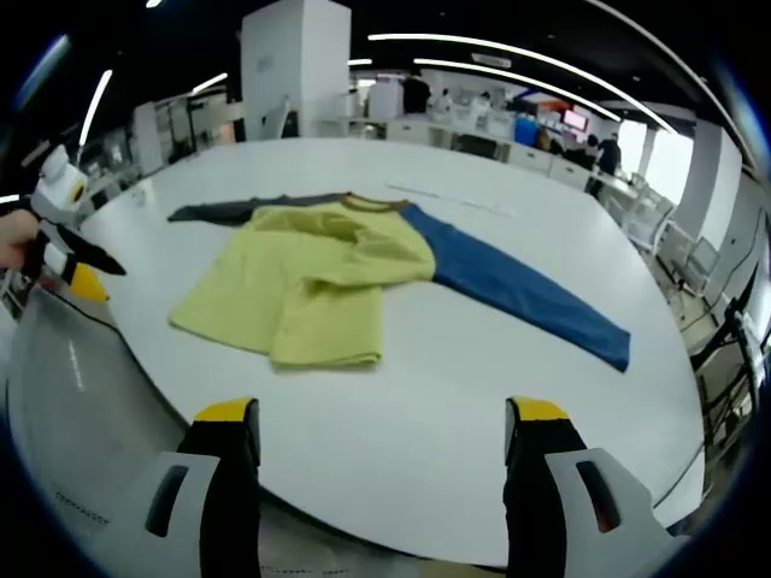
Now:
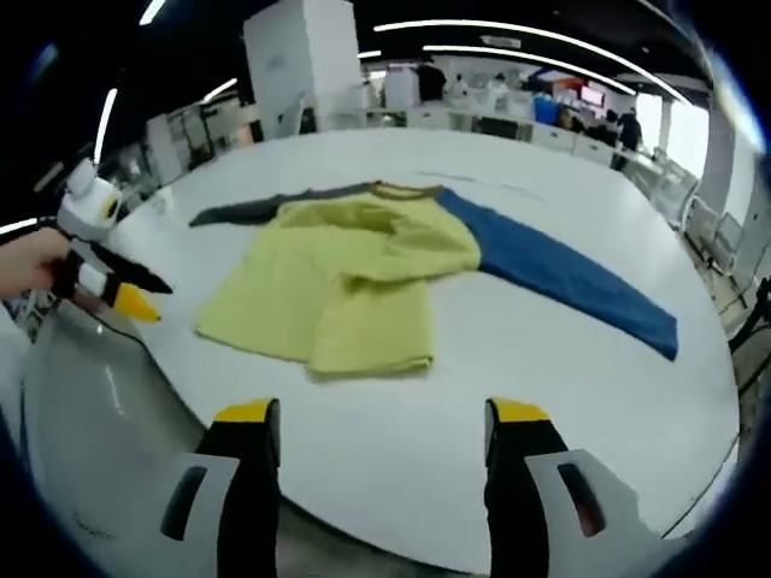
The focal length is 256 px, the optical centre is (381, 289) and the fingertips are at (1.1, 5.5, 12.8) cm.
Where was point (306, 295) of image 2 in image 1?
[272, 294]
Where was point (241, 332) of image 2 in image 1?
[212, 326]
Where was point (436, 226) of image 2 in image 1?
[395, 238]
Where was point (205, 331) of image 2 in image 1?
[179, 323]
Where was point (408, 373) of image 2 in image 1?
[358, 367]
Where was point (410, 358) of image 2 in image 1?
[360, 354]
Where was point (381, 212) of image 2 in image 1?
[345, 222]
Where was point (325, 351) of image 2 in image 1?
[286, 346]
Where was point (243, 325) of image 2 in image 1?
[214, 319]
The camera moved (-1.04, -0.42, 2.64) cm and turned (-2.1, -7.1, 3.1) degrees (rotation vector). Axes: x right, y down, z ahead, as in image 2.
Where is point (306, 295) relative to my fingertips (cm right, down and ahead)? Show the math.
In image 1: (272, 294)
Lens distortion: small
Corrected for the turn = (272, 294) rotated by (2.1, 7.1, -3.1) degrees = (308, 289)
Shift in y = 289 − 295 = -6 px, too small to triangulate
Depth by eye ≈ 26.5 cm
Right of the camera = (x − centre x) × depth / focal length = (306 − 381) × 26.5 / 256 = -7.8 cm
Down from the camera = (y − centre y) × depth / focal length = (295 − 289) × 26.5 / 256 = 0.6 cm
Offset = (right, down, depth) − fingertips = (-7.8, 0.6, 26.5) − (1.1, 5.5, 12.8) = (-8.9, -4.9, 13.7) cm
Between the fingers? no
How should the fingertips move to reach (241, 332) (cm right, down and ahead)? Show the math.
In image 1: (212, 326)
Lens distortion: too large to triangulate
Depth by eye ≈ 23.4 cm
Right of the camera ≈ -14.4 cm
Down from the camera ≈ 4.5 cm
Offset = (right, down, depth) − fingertips = (-14.4, 4.5, 23.4) − (1.1, 5.5, 12.8) = (-15.5, -1.0, 10.6) cm
Between the fingers? no
